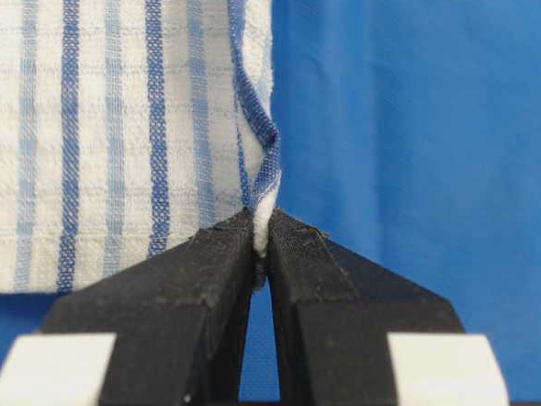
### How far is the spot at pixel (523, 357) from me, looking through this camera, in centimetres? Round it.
21 cm.

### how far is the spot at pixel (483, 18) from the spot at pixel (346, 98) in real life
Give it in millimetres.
About 68 mm.

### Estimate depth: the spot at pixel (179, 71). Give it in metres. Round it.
Its depth is about 0.19 m.

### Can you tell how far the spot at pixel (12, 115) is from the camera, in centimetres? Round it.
Estimated at 19 cm.

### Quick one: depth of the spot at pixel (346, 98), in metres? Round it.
0.21 m, roughly.

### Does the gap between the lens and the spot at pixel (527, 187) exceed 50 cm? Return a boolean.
false

